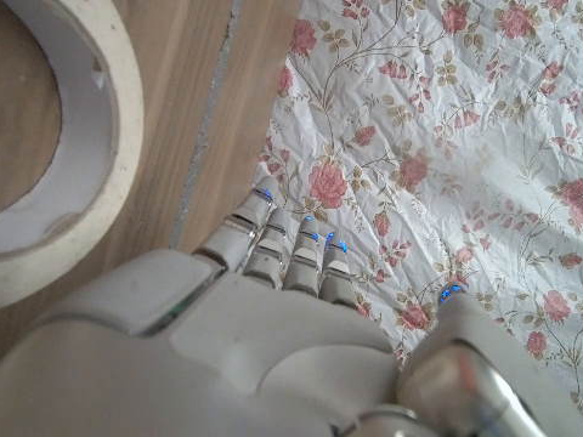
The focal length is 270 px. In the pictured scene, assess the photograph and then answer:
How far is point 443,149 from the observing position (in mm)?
512

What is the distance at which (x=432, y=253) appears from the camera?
518 mm

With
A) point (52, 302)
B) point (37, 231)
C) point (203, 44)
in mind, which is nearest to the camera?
point (37, 231)

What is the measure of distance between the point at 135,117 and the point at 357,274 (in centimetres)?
46.0

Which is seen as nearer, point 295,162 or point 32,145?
point 32,145

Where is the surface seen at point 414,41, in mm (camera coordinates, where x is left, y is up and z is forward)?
(-241, 317, 510)

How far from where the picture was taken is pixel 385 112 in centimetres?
52.0

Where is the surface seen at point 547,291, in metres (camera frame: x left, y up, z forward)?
(-0.546, -0.145, 0.506)

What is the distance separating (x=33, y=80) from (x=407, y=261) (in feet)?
1.752

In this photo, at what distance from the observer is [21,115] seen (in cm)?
12.4

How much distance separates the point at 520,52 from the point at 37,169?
2.350 ft

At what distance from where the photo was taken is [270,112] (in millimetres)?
527

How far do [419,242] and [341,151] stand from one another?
232 mm

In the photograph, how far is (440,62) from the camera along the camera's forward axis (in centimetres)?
51.0

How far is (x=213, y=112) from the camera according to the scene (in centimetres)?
28.9

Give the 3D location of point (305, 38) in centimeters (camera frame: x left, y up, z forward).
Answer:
(-3.1, 32.1, 53.7)

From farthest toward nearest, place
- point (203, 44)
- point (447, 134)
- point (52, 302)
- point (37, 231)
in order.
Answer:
point (447, 134) → point (203, 44) → point (52, 302) → point (37, 231)

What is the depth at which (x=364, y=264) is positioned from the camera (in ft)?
1.726

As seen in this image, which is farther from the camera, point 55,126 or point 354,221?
point 354,221

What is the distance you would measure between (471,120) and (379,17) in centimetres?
26.0

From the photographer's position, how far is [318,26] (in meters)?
0.532

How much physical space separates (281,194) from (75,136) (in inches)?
16.03

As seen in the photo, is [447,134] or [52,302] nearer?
[52,302]
